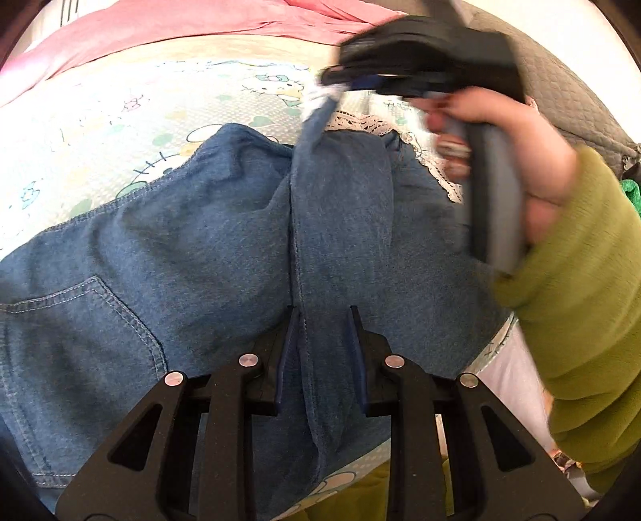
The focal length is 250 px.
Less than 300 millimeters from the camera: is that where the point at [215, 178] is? yep
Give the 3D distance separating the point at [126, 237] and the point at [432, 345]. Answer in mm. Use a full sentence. The vector from the point at [126, 237] to the point at [432, 345] has a length of 196 millimeters.
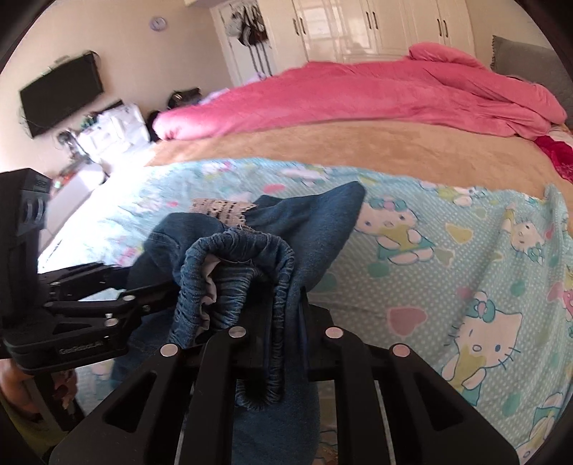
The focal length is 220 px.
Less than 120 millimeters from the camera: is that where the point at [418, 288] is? nope
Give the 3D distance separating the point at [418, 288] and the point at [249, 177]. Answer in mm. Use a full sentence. The vector from the point at [418, 288] to the point at [249, 177] has a length of 327 millimeters.
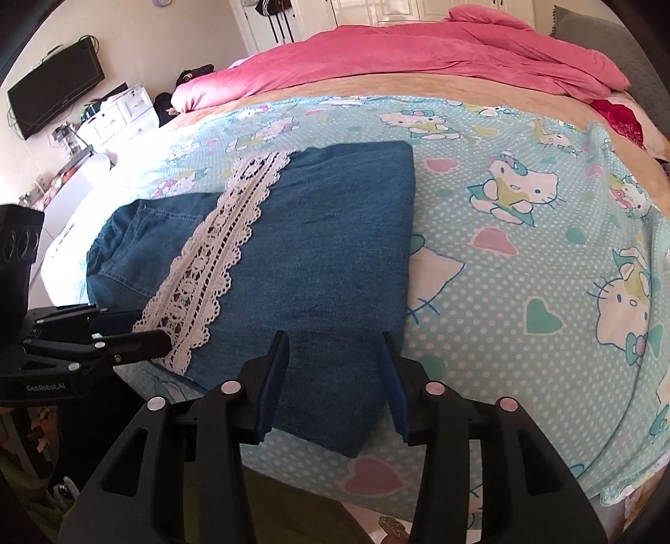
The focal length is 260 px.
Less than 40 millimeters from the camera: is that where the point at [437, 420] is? nope
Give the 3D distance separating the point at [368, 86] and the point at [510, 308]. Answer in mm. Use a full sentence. The vector from the point at [368, 86] to the point at [510, 308] has a length of 552 millimeters.
